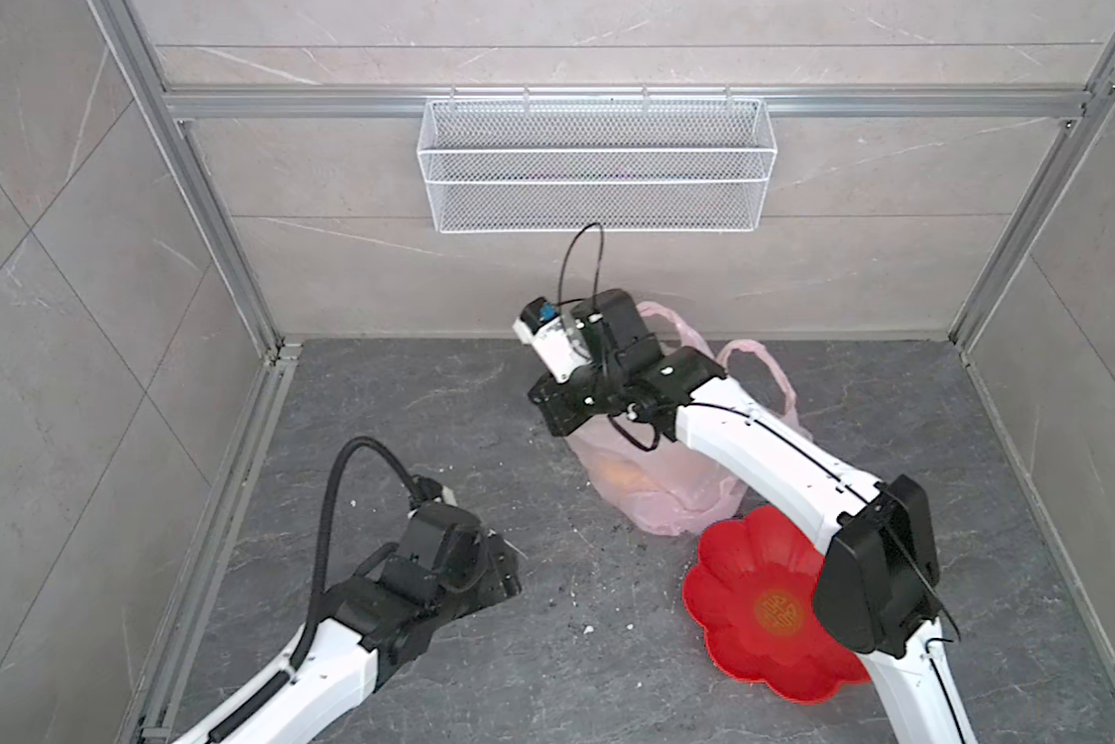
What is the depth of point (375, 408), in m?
1.142
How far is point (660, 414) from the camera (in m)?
0.679
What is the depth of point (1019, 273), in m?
1.137
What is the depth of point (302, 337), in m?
1.247
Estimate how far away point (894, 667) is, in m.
0.593
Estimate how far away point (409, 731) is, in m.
0.833
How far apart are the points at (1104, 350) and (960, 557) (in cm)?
33.9
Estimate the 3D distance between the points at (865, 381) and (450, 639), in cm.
75.4
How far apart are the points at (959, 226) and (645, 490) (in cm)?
63.4
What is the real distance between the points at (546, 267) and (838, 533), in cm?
72.5
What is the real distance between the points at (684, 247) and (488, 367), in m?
0.370
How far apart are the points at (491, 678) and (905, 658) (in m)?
0.484
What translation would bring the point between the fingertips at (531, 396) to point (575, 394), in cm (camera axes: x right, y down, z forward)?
5.7, -0.1, -10.9
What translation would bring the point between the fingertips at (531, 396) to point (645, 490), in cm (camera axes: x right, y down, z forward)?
14.9, 12.6, 7.3
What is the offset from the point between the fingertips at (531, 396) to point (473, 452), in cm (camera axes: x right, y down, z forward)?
-9.9, 8.2, 17.3
